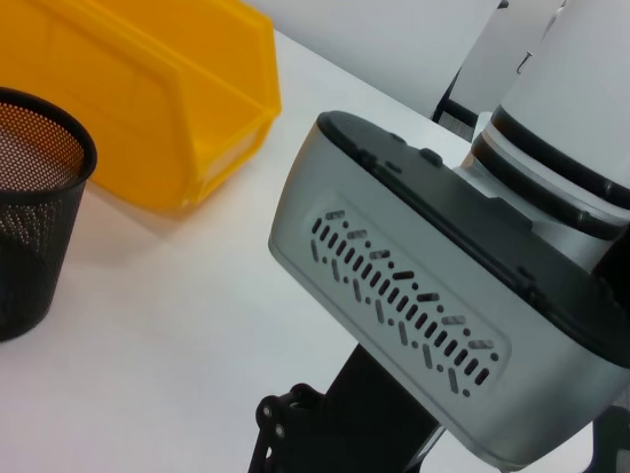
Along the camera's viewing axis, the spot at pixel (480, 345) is 12.8 centimetres out.
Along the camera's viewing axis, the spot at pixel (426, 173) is 15.8 centimetres out.
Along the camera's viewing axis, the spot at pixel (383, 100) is 80.5 centimetres out.
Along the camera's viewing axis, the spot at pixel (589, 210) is 18.3 centimetres out.
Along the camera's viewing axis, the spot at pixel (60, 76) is 44.5 centimetres out.
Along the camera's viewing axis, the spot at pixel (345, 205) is 14.6 centimetres out.
